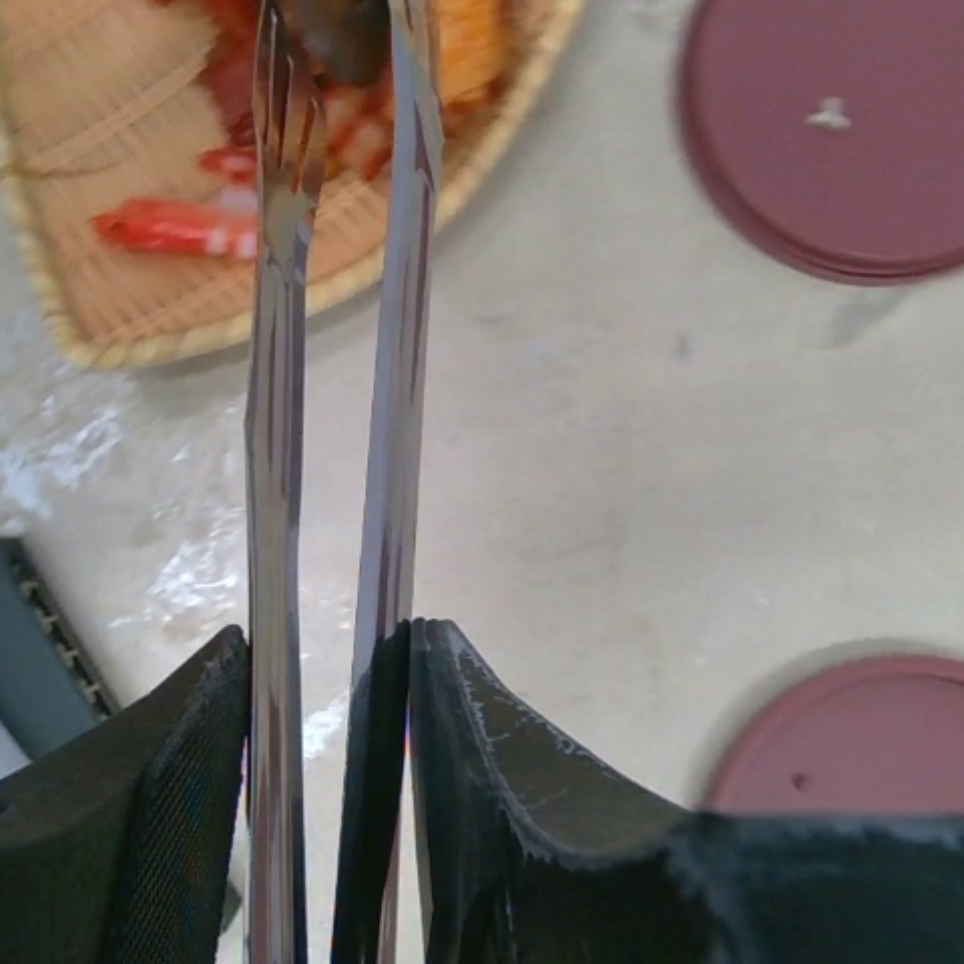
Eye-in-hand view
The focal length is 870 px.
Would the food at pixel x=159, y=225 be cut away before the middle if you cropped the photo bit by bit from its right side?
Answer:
no
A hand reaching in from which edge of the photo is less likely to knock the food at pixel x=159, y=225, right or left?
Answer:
right
